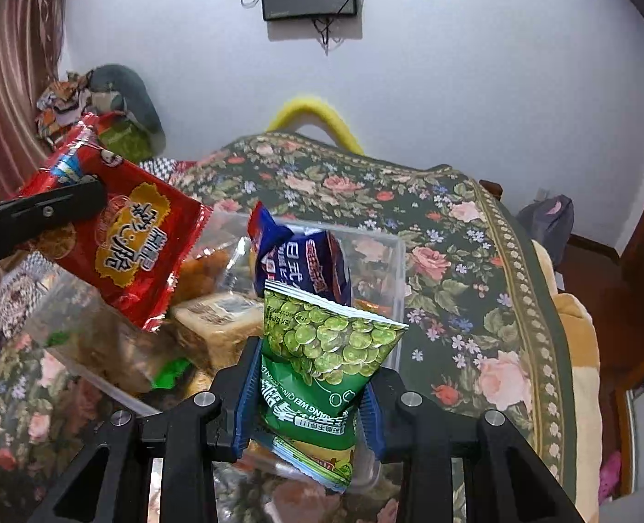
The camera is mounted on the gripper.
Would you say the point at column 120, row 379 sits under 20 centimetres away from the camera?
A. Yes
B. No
A.
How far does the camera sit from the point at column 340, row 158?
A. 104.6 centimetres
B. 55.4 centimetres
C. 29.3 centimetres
B.
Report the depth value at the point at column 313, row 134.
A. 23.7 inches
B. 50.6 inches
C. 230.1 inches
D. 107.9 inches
B.
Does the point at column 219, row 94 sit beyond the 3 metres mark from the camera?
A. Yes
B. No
B.
